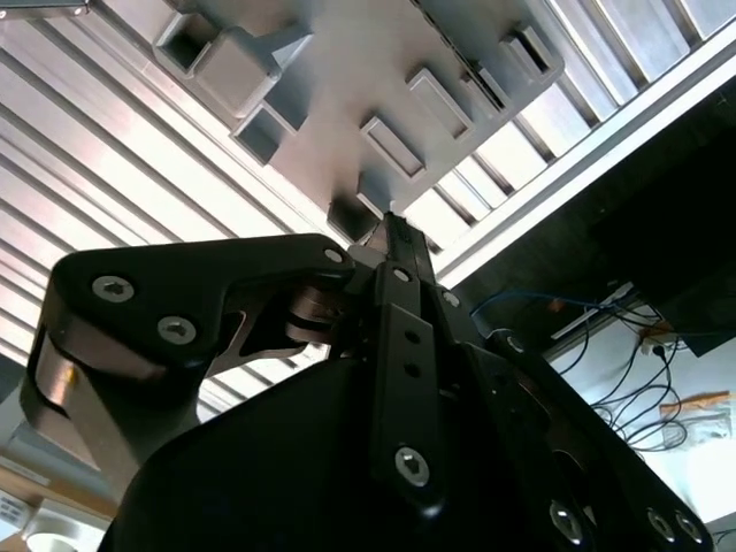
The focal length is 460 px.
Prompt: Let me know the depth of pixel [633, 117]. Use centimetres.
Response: About 34.2 cm.

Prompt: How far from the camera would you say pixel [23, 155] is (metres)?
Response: Looks like 0.370 m.

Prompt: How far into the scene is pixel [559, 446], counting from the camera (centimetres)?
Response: I'd say 10.0 cm.

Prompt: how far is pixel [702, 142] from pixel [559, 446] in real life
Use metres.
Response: That's roughly 1.367 m.

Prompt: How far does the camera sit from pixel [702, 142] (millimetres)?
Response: I'd estimate 1140 mm.

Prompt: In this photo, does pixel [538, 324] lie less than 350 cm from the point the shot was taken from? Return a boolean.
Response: True

